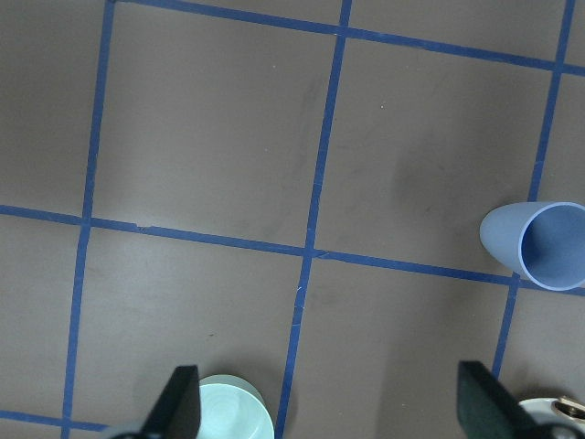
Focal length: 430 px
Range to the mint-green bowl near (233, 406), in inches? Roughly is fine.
That's 19 in.

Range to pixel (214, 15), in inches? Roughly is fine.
That's 17 in.

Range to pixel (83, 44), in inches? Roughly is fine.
That's 17 in.

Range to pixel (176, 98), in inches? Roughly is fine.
That's 18 in.

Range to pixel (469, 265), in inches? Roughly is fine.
That's 19 in.

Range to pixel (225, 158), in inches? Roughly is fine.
That's 18 in.

